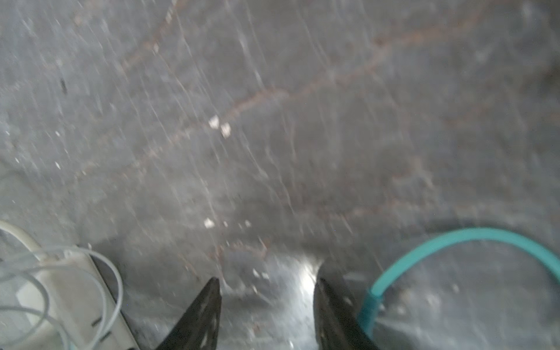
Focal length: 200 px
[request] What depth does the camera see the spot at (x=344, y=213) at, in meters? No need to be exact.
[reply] 0.08 meters
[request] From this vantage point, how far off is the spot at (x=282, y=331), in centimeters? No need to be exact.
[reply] 11 centimeters
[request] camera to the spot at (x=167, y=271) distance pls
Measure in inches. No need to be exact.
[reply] 5 inches
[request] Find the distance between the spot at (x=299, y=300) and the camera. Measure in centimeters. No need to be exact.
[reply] 10 centimeters
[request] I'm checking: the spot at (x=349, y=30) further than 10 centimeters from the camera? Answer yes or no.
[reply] no
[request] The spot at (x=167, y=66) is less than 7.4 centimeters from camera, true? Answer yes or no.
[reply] no
